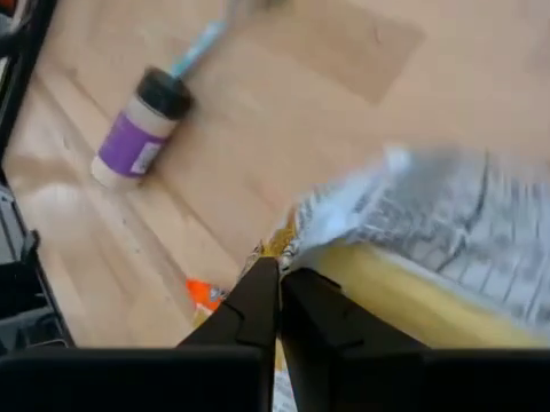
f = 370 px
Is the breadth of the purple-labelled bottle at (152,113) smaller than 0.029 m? nope
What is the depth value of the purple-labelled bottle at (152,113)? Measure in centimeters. approximately 31.0 cm
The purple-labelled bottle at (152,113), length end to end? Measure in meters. approximately 0.115 m
